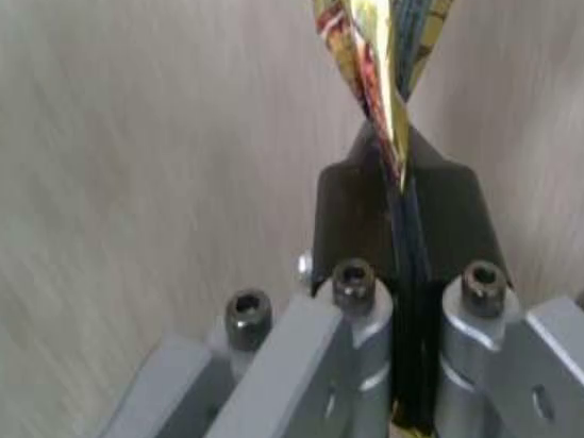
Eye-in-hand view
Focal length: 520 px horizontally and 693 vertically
The nearer to the camera, of the spot at pixel x=468, y=400 and the spot at pixel x=197, y=301, is the spot at pixel x=468, y=400.
The distance between the lens and the spot at pixel x=440, y=304 is 9.8 centimetres.
Relative to the camera, the spot at pixel x=67, y=222 is deeper than the spot at pixel x=445, y=201 by 9.7 centimetres.
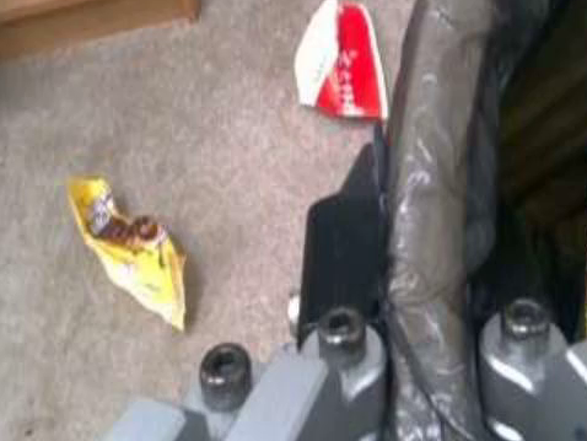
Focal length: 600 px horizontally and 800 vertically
The nearer to the camera, of the spot at pixel x=284, y=139 and the spot at pixel x=350, y=253, is the spot at pixel x=350, y=253.
The distance between the lens and the liner at pixel x=447, y=118 is 11.1 centimetres.
